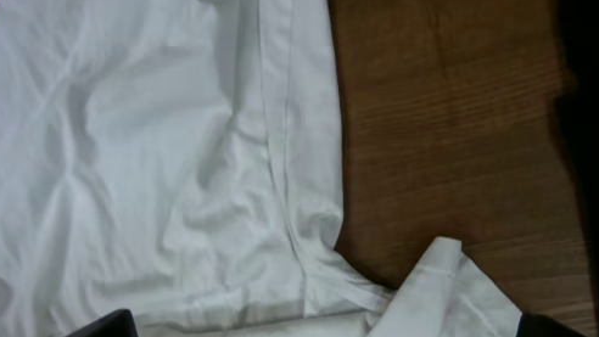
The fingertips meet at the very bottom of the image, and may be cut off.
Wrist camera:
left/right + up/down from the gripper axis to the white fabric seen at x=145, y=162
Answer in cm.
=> 14.4 centimetres left, 3.6 centimetres down
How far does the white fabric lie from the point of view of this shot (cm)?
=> 29.7 centimetres
